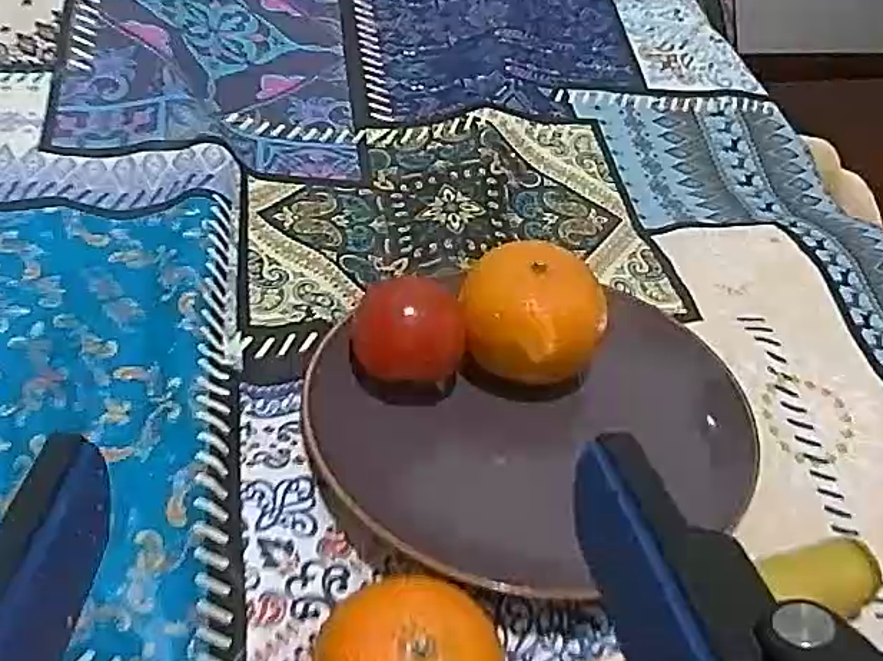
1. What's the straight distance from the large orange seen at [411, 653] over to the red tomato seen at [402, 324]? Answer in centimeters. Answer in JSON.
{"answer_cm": 14.5}
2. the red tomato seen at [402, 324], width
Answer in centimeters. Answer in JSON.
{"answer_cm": 4.7}
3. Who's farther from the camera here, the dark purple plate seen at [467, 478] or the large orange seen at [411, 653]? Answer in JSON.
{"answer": "dark purple plate"}
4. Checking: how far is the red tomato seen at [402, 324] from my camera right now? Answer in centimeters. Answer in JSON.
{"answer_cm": 35.7}
